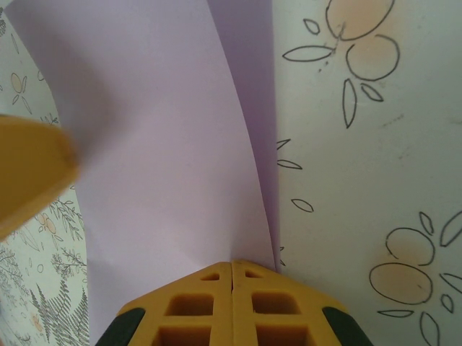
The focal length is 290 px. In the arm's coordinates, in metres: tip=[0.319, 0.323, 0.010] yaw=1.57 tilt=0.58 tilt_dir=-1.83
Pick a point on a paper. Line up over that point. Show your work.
Paper: at (135, 71)
Spot straight below the gripper: (233, 275)
Offset right in the picture ≈ -0.035 m
Offset up in the picture ≈ 0.064 m
Picture right, in the arm's axes = (cos(yaw), sin(yaw)) = (cos(1.57), sin(1.57)) = (0.001, 1.000)
Picture up, in the arm's axes = (-sin(yaw), cos(yaw)) = (-1.000, 0.001)
Move = offset right × picture right + offset up × picture up = -0.035 × (0.001, 1.000) + 0.064 × (-1.000, 0.001) = (-0.064, -0.035) m
Target = tip + move = (0.319, 0.323) + (-0.064, -0.035) = (0.255, 0.288) m
Length of the move = √((-0.064)² + (-0.035)²) = 0.073 m
Already lined up (within 0.02 m)? 0.073 ≥ 0.02, so no
